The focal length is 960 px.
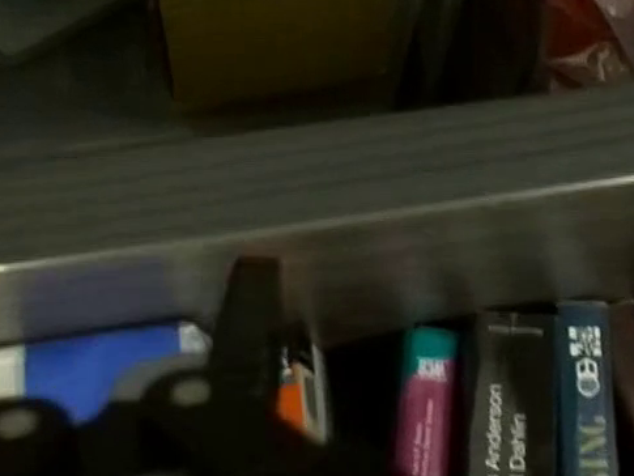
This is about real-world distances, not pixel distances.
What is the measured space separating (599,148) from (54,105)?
0.387 meters

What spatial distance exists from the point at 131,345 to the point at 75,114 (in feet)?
0.897

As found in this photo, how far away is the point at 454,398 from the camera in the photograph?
37.1cm

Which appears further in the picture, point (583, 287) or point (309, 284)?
point (583, 287)

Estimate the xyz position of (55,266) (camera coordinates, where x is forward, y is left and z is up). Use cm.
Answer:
(21.5, 5.7, -0.6)

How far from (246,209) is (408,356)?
0.179 meters

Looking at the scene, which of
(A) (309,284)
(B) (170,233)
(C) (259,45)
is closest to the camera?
(B) (170,233)

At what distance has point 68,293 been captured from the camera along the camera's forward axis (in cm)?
24.2

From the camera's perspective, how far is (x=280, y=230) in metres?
0.212

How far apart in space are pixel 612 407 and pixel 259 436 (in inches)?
11.38

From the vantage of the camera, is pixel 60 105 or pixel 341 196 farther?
pixel 60 105

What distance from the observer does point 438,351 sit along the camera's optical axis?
1.232 feet

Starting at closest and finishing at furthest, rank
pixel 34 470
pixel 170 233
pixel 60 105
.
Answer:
1. pixel 34 470
2. pixel 170 233
3. pixel 60 105

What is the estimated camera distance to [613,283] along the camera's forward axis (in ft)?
1.150

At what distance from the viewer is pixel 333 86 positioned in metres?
0.447

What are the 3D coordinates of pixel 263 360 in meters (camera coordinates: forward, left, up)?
(0.127, 0.007, -0.016)

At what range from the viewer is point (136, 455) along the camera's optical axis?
0.113 m

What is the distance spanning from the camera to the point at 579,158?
0.214 metres

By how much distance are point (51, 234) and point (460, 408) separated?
0.670ft

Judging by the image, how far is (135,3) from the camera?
0.542 m

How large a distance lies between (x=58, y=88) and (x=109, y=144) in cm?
4.5

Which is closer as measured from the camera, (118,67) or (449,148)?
(449,148)

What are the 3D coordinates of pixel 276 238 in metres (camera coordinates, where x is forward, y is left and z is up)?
(0.214, 0.009, 0.000)
